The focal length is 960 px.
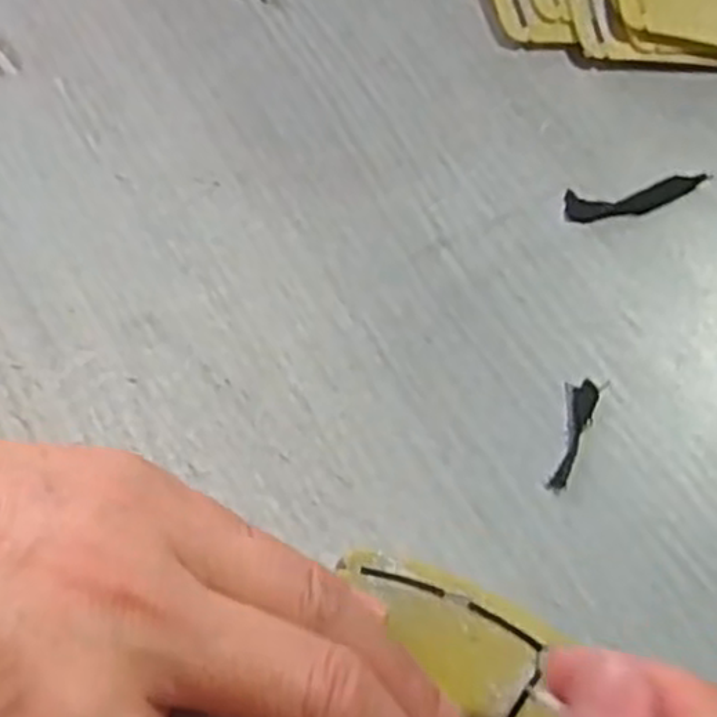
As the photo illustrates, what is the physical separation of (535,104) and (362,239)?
2.81 inches

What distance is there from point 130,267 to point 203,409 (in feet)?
0.157

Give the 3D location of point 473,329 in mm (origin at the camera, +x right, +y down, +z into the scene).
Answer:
(32, -8, 272)

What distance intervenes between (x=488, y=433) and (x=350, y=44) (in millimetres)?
131

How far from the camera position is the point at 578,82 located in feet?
0.985

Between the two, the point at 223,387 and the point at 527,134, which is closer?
the point at 223,387

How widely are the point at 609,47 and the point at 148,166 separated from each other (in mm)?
147

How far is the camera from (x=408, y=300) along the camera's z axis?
27.3cm

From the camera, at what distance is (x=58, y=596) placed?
184 mm

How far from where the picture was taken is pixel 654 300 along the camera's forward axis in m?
0.277

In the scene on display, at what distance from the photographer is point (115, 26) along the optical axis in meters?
0.299

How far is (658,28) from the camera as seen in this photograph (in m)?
0.297

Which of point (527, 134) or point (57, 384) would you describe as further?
point (527, 134)

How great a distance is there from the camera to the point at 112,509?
196 mm

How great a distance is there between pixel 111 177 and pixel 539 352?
13.5cm

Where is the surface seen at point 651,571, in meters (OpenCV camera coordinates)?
(0.075, 0.054, 0.251)

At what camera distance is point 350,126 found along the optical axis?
29.1 cm

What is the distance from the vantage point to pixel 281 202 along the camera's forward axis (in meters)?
0.282

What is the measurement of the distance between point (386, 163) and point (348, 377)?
0.069m

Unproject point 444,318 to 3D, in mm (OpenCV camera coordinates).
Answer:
(24, -11, 272)
